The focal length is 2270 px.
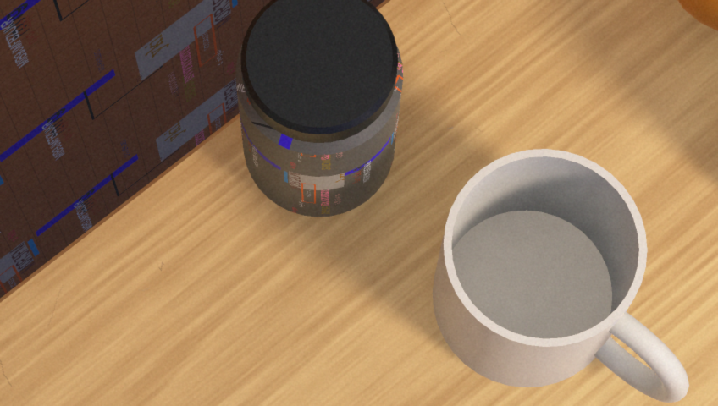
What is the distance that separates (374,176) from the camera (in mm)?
898

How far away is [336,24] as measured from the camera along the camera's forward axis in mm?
827

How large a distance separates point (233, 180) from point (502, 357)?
5.63 inches

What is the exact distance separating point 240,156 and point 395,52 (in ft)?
0.428

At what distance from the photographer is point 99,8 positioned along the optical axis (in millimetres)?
1211

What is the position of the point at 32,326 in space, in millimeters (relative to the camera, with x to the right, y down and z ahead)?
(-131, 50, 916)

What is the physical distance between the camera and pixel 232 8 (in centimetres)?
136.8

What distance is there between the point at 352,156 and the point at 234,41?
0.587 m

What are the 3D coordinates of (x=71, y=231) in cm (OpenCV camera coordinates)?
(-19.2, 1.9, 151.7)

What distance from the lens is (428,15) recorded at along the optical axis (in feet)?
3.126

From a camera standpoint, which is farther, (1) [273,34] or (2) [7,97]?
(2) [7,97]

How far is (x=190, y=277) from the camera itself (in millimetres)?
922

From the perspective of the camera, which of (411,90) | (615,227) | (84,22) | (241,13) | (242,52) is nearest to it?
(242,52)

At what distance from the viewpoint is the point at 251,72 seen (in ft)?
2.697

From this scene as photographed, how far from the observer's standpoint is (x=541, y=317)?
91.6 centimetres

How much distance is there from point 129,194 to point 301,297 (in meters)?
0.637

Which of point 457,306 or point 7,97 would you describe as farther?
point 7,97
